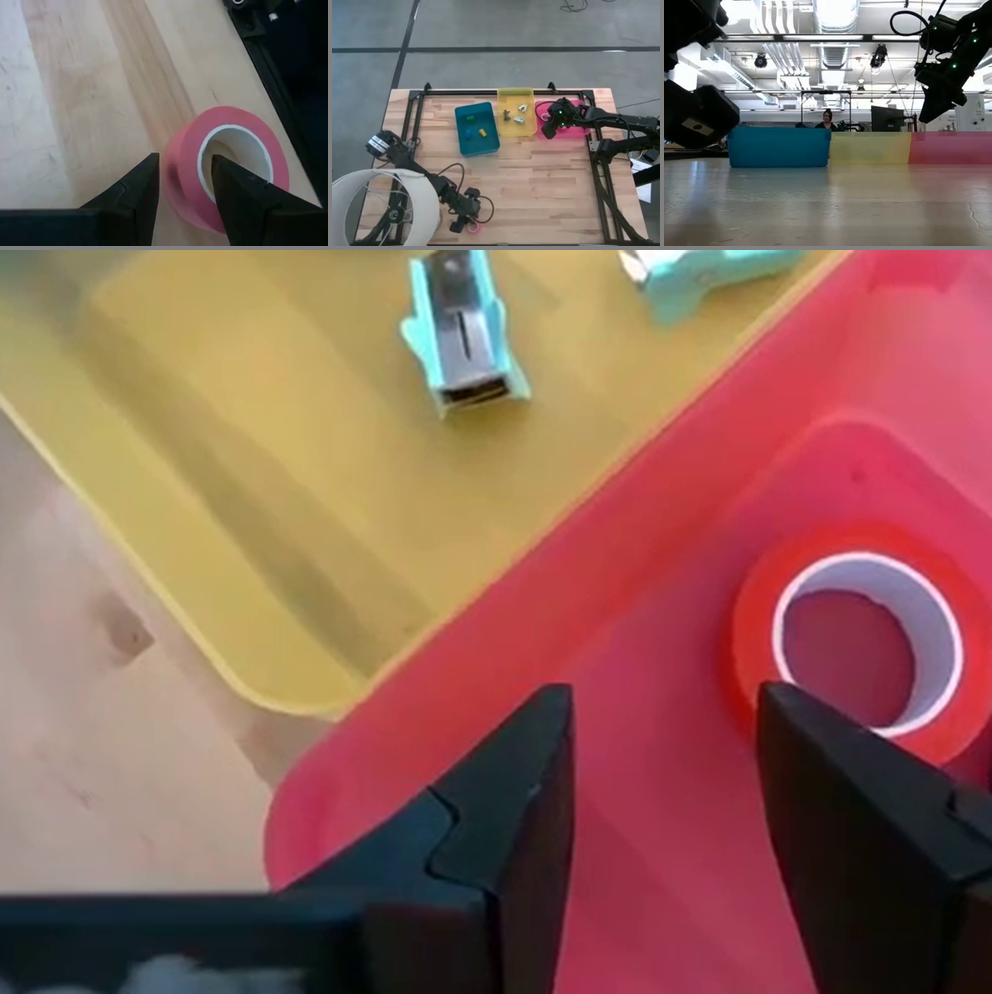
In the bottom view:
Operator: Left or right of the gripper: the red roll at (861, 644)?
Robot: right
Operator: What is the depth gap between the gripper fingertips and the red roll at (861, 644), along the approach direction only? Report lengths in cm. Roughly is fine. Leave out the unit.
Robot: 9
